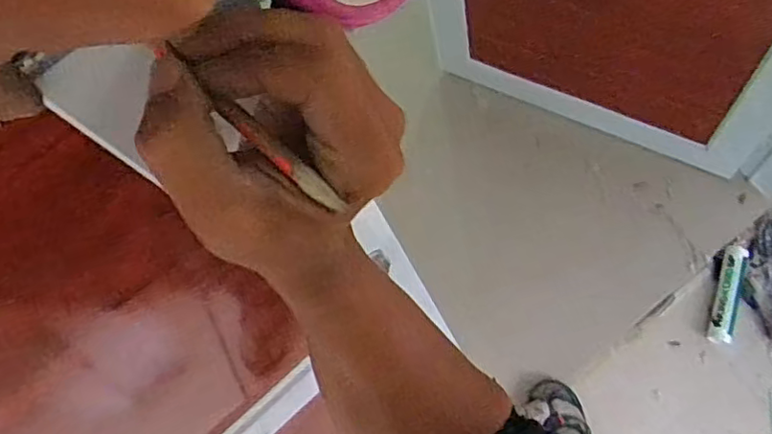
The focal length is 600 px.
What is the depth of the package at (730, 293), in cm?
140.6
